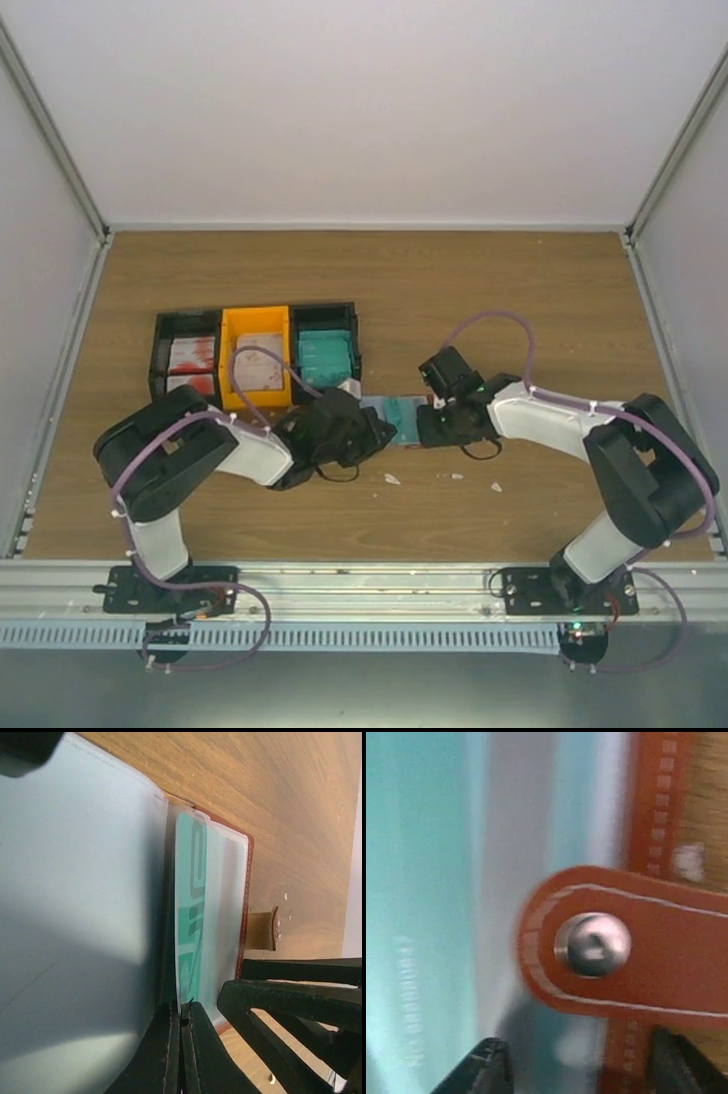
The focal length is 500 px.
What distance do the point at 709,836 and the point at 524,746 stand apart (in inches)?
1.40

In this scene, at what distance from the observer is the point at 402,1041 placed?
98mm

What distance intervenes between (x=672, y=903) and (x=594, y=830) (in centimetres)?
1.9

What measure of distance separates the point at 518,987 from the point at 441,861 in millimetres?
26

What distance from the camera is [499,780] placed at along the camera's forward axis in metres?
0.083

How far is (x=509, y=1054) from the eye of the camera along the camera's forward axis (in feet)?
0.317

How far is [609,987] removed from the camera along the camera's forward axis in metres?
0.079

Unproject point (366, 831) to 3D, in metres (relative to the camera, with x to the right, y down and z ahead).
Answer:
(-0.031, -0.014, 0.087)

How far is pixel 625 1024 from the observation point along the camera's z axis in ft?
0.296

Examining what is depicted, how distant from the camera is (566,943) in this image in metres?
0.078

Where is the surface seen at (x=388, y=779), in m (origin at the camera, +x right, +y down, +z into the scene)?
(-0.027, -0.023, 0.085)

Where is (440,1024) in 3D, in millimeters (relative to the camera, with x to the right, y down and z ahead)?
(-20, 21, 96)

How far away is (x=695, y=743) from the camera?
0.083 meters

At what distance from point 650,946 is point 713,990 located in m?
0.012

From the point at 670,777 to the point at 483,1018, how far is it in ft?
0.181

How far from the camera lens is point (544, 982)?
0.264ft

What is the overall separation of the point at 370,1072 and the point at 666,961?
6.3cm

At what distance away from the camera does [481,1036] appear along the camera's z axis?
0.095 m
